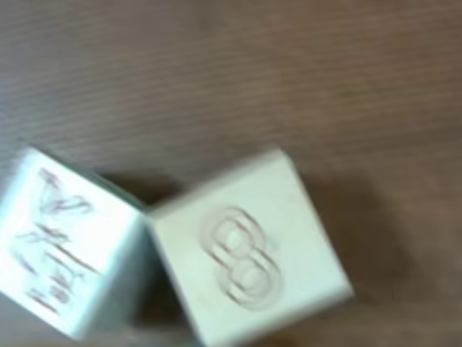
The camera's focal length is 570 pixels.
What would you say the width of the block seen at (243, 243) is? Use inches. approx. 1.2 in
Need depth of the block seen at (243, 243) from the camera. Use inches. approx. 4.3 in
